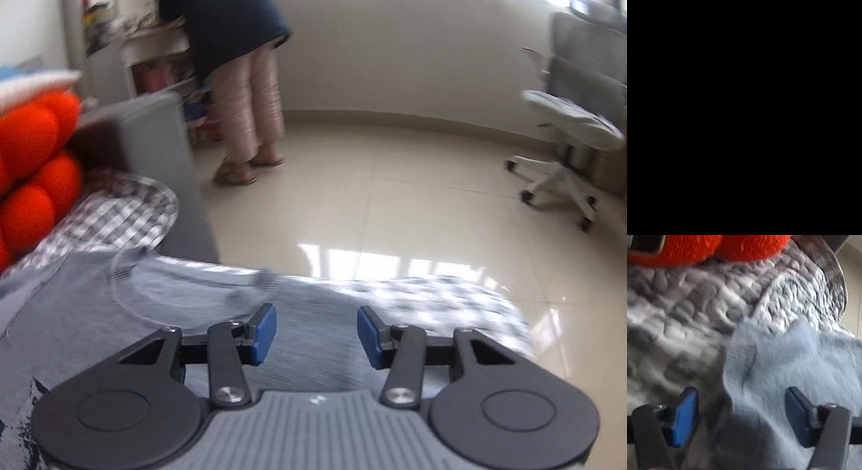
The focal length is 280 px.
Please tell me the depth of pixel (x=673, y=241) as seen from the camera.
Somewhere near 19.8 cm.
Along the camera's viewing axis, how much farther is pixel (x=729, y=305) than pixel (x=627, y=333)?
Pixel (x=729, y=305) is farther by 6.9 cm.
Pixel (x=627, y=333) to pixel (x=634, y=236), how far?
Roughly 6.4 cm.
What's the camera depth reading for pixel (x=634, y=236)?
I'd say 14.9 cm.
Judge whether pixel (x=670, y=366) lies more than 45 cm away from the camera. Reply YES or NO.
NO
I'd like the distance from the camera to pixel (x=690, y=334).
Looks like 20.0 cm.
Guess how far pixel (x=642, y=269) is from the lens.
21.9 cm.
